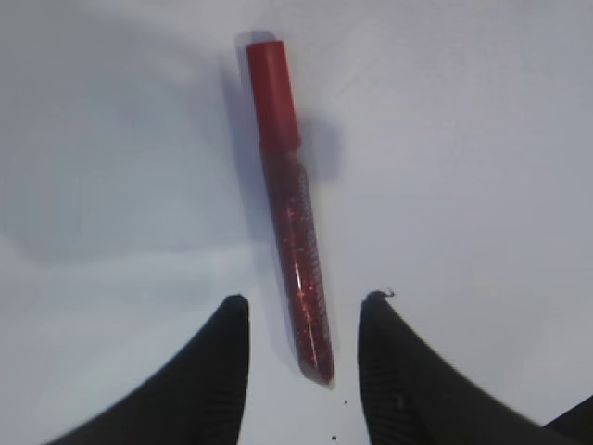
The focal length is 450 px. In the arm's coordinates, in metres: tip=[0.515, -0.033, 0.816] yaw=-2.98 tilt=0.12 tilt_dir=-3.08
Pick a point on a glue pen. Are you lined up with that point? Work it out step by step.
Glue pen: at (292, 241)
Spot straight below the gripper: (289, 254)
Error right in the picture ≈ 0.001 m
Error up in the picture ≈ 0.005 m
Picture right, in the arm's axes = (cos(yaw), sin(yaw)) = (cos(-2.98), sin(-2.98)) = (-0.987, -0.161)
Picture up, in the arm's axes = (-sin(yaw), cos(yaw)) = (0.161, -0.987)
Move = error right * picture right + error up * picture up = 0.001 * (-0.987, -0.161) + 0.005 * (0.161, -0.987) = (0.000, -0.005) m
New position = tip + move = (0.515, -0.033) + (0.000, -0.005) = (0.515, -0.038) m
Length of the move = sqrt(0.000^2 + (-0.005)^2) = 0.005 m
Lined up (within 0.02 m)? 0.005 < 0.02, so yes
